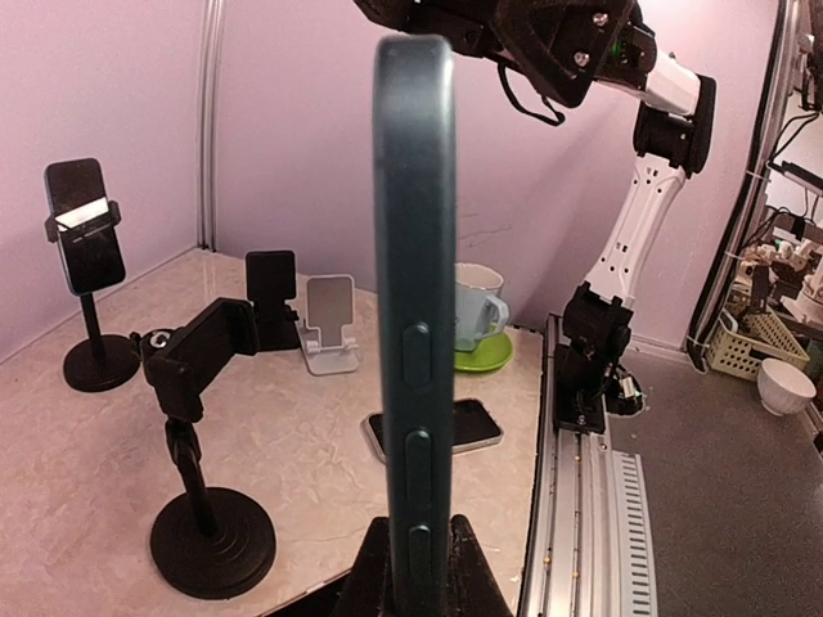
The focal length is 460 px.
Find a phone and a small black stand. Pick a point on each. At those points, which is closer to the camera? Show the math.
Phone: pixel (79, 202), depth ≈ 38.1 cm
Small black stand: pixel (270, 269), depth ≈ 59.4 cm
Comparison: 38.1 < 59.4
Closer to the camera: phone
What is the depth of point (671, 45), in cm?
55.4
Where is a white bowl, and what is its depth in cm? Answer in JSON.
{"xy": [787, 391], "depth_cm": 55.4}
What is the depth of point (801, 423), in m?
0.57
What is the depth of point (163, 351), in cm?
20.3
